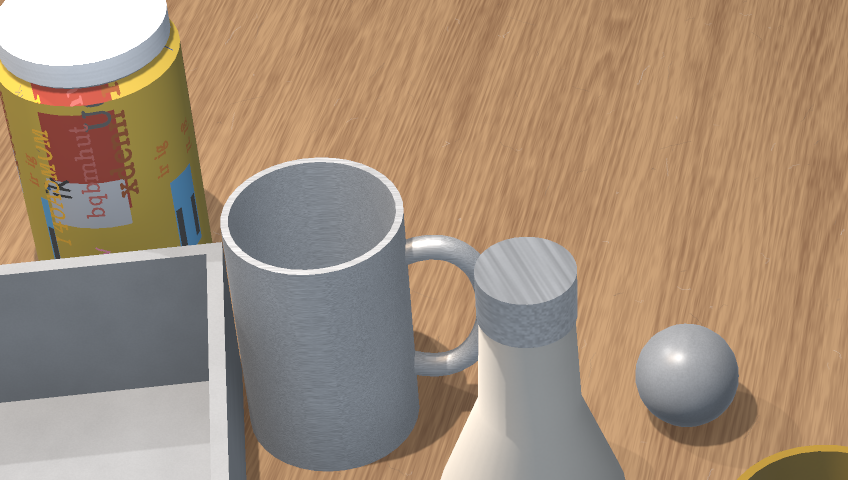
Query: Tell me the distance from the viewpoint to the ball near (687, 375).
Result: 84.4 cm
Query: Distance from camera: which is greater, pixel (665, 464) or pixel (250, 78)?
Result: pixel (250, 78)
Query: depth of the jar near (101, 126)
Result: 85.3 cm
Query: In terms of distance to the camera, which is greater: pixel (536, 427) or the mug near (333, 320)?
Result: the mug near (333, 320)
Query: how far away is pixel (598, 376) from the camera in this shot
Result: 89.9 cm
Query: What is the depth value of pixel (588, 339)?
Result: 91.7 cm
